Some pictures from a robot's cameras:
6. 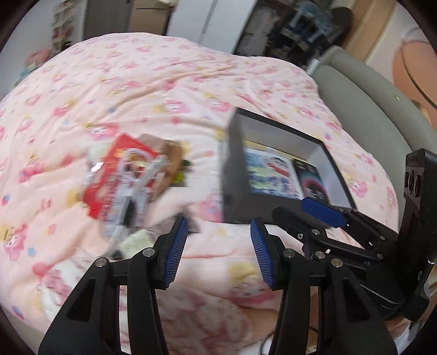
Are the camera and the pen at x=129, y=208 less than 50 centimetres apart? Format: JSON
{"answer": true}
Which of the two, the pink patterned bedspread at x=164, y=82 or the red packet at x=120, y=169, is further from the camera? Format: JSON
{"answer": "pink patterned bedspread"}
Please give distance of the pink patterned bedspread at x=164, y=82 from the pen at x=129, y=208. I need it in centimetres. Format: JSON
{"answer_cm": 44.6}
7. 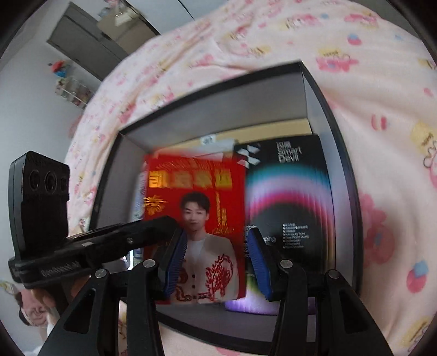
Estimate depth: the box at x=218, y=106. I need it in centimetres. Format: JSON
{"answer_cm": 19.3}
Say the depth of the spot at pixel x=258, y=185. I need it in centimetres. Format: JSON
{"answer_cm": 16.3}
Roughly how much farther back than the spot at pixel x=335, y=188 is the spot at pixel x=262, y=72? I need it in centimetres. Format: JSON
{"answer_cm": 2.7}
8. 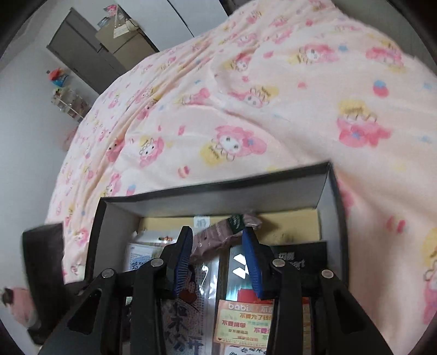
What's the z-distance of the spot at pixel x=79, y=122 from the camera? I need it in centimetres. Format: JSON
{"answer_cm": 171.8}
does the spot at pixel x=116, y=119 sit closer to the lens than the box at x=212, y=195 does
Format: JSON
{"answer": false}
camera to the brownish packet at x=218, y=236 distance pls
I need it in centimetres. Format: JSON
{"answer_cm": 17.1}
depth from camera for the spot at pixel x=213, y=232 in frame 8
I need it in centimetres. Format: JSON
{"answer_cm": 17.5}
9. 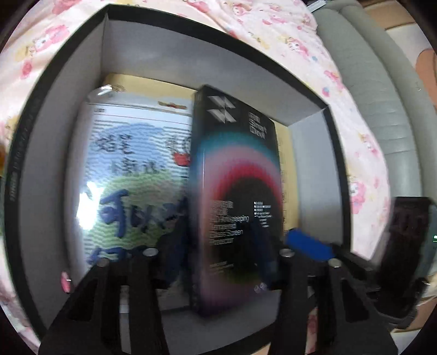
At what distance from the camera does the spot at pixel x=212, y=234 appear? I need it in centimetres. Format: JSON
{"answer_cm": 10.6}
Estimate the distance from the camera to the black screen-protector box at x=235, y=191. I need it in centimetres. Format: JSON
{"answer_cm": 12.2}
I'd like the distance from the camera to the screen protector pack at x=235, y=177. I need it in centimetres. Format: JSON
{"answer_cm": 12.3}
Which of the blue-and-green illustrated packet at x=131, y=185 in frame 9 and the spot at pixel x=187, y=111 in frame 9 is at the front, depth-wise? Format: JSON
{"answer": "blue-and-green illustrated packet at x=131, y=185 in frame 9"}
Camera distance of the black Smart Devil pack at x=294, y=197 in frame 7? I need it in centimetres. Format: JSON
{"answer_cm": 14.3}
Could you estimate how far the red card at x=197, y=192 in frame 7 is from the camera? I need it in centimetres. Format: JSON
{"answer_cm": 15.0}
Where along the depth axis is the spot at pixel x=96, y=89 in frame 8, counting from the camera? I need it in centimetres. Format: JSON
{"answer_cm": 186.2}
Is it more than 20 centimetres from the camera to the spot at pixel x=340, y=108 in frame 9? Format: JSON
{"answer": true}
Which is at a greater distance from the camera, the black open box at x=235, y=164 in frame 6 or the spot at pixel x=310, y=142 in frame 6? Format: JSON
{"answer": "spot at pixel x=310, y=142 in frame 6"}
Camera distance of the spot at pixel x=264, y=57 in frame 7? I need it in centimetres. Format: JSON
{"answer_cm": 25.0}
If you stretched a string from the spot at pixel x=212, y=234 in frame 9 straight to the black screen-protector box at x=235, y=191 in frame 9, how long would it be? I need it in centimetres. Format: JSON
{"answer_cm": 3.5}
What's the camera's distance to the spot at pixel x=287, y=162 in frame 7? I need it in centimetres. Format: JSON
{"answer_cm": 15.8}
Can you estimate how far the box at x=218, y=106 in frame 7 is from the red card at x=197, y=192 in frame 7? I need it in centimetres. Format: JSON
{"answer_cm": 11.4}
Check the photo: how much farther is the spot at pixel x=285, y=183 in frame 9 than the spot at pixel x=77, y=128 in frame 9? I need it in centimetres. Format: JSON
{"answer_cm": 12.8}
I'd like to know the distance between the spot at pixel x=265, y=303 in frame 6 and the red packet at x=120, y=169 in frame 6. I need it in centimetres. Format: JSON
{"answer_cm": 30.0}
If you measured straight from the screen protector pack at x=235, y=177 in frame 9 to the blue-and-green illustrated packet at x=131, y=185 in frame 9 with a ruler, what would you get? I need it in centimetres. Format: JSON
{"answer_cm": 7.4}
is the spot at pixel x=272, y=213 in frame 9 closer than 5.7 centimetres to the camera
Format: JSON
{"answer": false}
